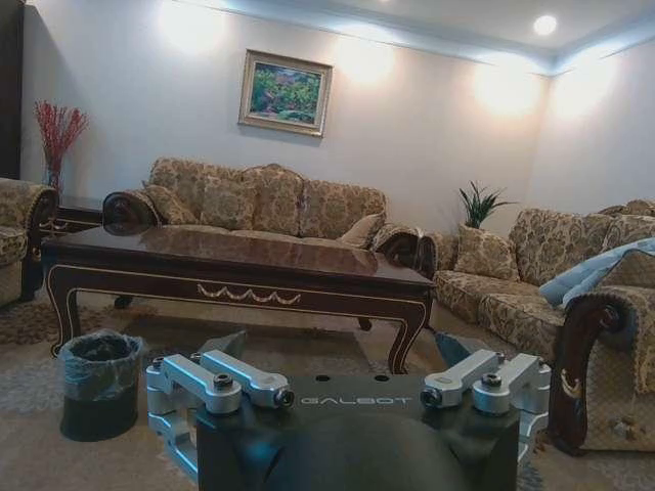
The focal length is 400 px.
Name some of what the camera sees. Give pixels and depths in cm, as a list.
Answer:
- bin (98, 384): 120.6 cm
- table (236, 270): 174.4 cm

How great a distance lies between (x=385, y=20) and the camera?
366.4 cm

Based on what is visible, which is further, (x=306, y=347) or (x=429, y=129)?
(x=429, y=129)

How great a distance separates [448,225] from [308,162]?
1547 millimetres

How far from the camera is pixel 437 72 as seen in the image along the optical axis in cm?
381.0

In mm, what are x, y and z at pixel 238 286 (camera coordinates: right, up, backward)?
(-366, -171, -1767)

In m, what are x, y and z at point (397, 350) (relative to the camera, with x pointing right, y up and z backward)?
(0.363, -0.493, -1.929)

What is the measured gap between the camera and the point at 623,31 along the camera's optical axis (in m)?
3.221

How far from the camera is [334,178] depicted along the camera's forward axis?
12.565 feet

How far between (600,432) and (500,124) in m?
3.251

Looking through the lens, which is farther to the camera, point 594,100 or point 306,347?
point 594,100

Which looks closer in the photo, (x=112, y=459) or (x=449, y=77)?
(x=112, y=459)

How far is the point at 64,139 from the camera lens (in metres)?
3.330

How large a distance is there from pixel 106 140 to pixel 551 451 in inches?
150.30

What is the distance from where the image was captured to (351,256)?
2.379m

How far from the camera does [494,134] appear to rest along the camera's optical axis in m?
3.984

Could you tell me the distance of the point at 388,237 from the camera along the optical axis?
3.014 metres

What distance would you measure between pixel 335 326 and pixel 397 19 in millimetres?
2878
